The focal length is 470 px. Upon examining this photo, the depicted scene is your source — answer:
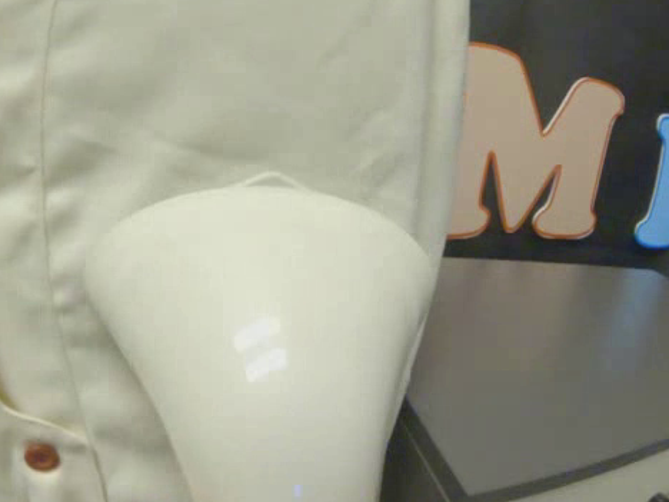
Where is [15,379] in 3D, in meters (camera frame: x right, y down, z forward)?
(-0.120, 0.050, 0.140)

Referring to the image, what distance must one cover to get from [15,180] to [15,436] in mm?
113

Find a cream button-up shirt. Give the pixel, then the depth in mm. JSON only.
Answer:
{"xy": [93, 143], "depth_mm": 137}

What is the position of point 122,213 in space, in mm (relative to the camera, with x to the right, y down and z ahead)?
(-69, -16, 143)

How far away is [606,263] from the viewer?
739 millimetres

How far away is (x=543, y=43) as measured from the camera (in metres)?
0.562

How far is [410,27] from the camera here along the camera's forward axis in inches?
6.16

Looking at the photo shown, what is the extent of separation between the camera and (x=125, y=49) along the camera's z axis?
132mm

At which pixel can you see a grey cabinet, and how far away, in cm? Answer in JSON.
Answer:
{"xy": [593, 386], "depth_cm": 26.0}

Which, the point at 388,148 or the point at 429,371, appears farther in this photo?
the point at 429,371

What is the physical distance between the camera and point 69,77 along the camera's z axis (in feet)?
0.424

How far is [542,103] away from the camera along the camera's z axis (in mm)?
589

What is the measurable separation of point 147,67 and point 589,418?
0.932 ft

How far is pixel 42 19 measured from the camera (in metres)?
0.120

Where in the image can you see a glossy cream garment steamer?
[269, 399]

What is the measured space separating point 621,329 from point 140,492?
0.400 m

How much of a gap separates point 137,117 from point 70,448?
5.73 inches

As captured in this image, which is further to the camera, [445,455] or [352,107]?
[445,455]

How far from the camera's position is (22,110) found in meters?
0.127
